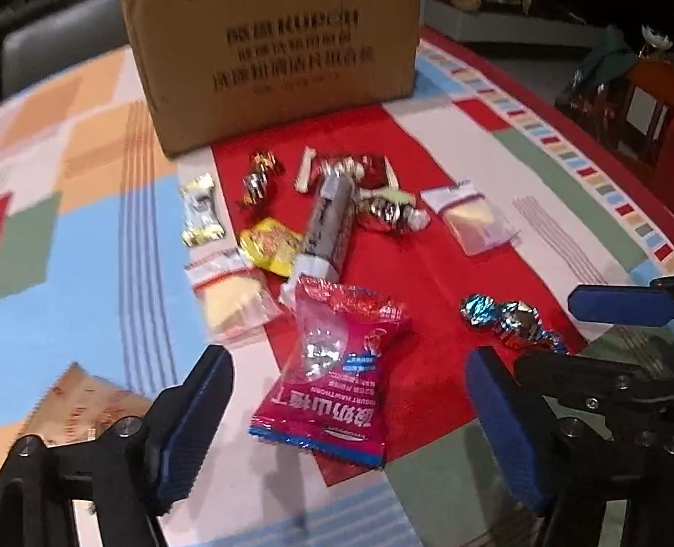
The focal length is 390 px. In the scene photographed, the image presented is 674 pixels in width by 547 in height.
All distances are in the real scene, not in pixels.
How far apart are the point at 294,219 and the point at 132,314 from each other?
4.63 inches

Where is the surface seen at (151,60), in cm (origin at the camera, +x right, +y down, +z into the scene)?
(-13.1, -14.6, 21.5)

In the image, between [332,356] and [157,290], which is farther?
[157,290]

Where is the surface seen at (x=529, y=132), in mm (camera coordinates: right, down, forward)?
(181, -131, 312)

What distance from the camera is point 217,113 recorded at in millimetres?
273

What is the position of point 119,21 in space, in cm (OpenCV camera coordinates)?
(-40.7, -45.4, 50.9)

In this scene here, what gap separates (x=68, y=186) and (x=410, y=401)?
32.3 cm

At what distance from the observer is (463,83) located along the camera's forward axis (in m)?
0.370

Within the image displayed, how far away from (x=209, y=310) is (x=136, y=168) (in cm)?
17.4

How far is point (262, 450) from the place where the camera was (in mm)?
158

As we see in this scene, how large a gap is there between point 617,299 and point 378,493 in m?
0.139

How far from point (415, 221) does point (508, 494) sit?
166 millimetres

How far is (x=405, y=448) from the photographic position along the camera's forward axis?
0.158 m

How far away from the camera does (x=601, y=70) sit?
1.352ft

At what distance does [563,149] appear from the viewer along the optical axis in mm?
297

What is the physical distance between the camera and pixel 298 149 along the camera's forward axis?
291 millimetres

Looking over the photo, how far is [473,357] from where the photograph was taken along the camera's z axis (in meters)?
0.112

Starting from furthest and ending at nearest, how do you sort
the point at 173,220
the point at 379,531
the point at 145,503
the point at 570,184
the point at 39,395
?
the point at 570,184 > the point at 173,220 > the point at 39,395 > the point at 379,531 > the point at 145,503

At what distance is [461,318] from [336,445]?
0.095 meters

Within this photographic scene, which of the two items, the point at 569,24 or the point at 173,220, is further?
the point at 569,24

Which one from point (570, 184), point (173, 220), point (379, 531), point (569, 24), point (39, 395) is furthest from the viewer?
point (569, 24)

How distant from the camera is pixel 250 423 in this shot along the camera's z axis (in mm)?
157

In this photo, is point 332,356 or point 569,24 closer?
point 332,356
